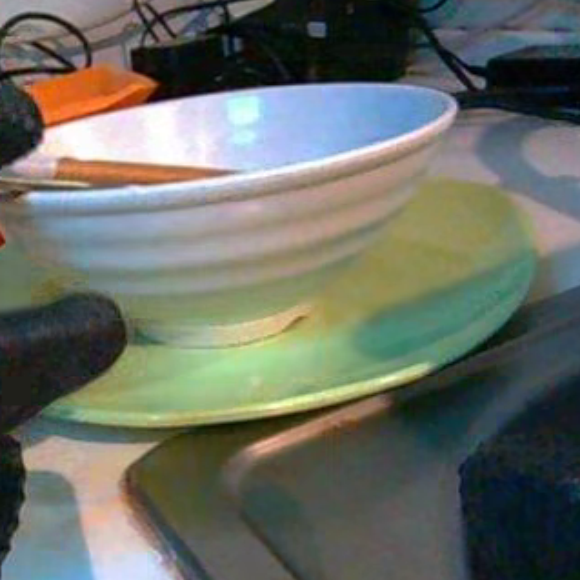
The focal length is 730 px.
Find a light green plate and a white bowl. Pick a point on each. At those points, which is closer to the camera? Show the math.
Light green plate: pixel (437, 286), depth: about 25.1 cm
White bowl: pixel (219, 260), depth: about 18.8 cm
Depths: 18.8 < 25.1
Closer: white bowl
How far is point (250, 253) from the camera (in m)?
0.188
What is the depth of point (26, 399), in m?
0.143
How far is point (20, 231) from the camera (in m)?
0.192
